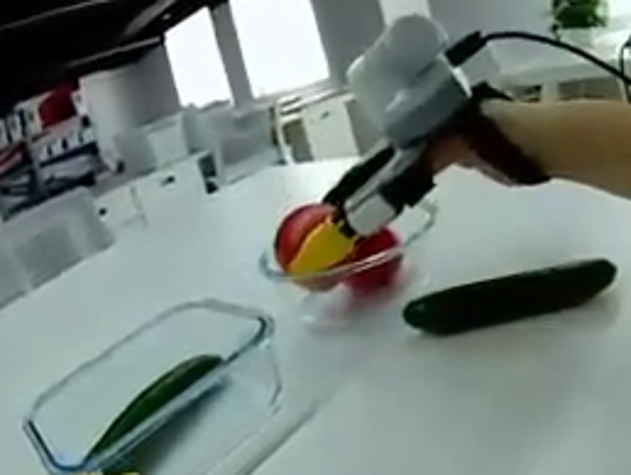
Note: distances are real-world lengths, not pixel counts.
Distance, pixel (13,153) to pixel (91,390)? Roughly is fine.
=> That's roughly 633 cm.
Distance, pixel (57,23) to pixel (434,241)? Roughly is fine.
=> That's roughly 606 cm.
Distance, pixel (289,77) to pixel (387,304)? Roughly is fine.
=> That's roughly 537 cm.
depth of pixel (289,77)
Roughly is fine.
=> I'd say 551 cm.
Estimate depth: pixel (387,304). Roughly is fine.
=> I'd estimate 47 cm.
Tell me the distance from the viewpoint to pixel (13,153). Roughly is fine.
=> 551 cm, roughly.
